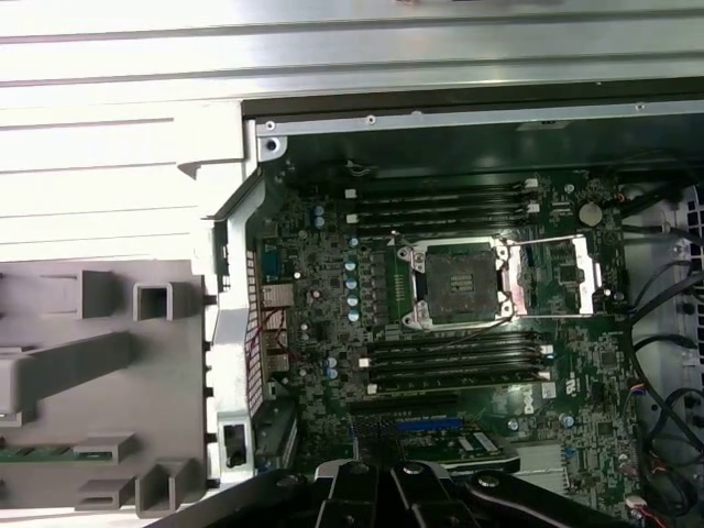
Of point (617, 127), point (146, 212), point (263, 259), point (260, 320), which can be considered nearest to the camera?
point (617, 127)

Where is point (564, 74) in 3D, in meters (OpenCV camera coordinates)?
(0.195, -0.176, 0.392)

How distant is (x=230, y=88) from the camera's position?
386 mm

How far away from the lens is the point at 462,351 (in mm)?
362

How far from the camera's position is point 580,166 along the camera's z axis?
36.7 cm

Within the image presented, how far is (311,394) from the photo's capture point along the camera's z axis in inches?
14.15

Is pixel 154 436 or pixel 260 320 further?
pixel 154 436

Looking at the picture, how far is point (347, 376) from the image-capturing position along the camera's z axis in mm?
360

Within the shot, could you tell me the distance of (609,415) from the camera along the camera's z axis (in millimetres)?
366

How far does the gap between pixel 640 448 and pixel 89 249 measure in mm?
502

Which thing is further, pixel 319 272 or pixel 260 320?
pixel 319 272

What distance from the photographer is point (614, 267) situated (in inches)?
14.57

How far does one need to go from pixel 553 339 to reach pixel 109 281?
0.379 metres

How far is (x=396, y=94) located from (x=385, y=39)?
0.694 ft

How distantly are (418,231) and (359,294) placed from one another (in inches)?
2.83

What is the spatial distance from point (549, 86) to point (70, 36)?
0.404 m

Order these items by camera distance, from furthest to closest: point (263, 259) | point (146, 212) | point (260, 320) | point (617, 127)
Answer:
1. point (146, 212)
2. point (263, 259)
3. point (260, 320)
4. point (617, 127)

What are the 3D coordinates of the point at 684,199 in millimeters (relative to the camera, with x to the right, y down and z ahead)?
(295, -61, 380)

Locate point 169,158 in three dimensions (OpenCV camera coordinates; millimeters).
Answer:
(-158, -97, 383)

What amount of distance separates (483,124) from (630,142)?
13.8 centimetres

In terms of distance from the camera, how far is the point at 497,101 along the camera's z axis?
0.713 ft

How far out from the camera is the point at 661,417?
362 millimetres

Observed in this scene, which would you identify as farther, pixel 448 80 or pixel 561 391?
pixel 448 80
